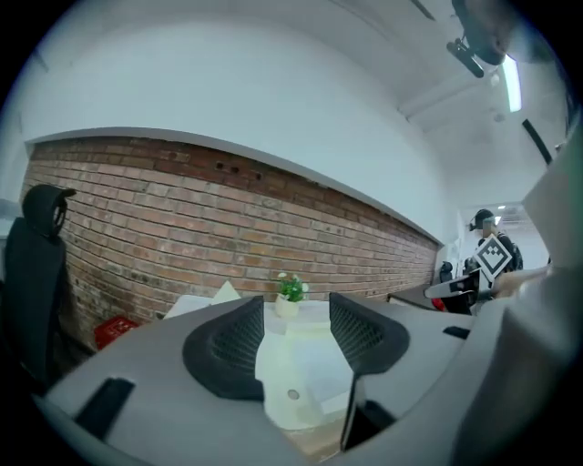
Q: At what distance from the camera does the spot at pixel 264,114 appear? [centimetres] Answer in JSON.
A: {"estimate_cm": 50.3}
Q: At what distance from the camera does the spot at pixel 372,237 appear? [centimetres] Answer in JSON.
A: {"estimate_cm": 96.3}
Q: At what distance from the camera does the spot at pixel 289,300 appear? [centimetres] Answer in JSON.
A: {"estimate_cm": 58.2}
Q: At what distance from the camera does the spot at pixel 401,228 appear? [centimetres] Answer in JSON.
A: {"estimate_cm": 115.6}
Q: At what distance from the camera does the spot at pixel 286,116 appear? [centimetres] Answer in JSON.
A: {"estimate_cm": 54.3}
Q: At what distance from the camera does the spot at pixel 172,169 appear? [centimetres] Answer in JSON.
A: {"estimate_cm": 48.5}
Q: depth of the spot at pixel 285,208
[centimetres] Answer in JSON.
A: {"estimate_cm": 70.0}
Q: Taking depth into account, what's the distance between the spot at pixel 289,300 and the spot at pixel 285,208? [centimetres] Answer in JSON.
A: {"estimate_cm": 44.6}
